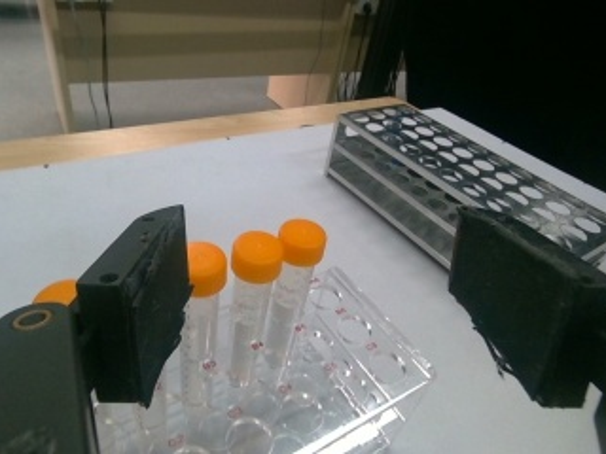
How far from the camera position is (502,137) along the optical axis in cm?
129.9

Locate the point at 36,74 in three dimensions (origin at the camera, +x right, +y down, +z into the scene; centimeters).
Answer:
(-156.5, -89.7, 230.9)

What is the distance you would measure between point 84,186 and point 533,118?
48.02 inches

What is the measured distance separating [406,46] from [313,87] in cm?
48.7

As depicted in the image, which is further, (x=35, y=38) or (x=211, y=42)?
(x=35, y=38)

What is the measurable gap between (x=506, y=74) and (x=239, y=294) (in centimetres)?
133.0

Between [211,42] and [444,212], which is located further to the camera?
[211,42]

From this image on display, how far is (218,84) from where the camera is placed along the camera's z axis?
2.514 meters

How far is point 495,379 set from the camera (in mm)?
284

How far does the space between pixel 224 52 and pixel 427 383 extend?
5.425 ft

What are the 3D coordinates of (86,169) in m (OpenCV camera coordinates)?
(-0.216, -0.057, 0.395)

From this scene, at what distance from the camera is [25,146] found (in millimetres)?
446

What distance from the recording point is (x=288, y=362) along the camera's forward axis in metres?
0.185

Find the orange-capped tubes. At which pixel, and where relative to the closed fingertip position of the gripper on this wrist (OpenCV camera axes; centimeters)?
[256,284], offset (-2.2, 2.1, 5.1)

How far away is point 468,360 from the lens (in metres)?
0.294

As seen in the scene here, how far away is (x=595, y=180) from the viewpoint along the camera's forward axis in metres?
1.093

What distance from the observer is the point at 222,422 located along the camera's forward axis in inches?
6.24

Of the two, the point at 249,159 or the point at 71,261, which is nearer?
the point at 71,261
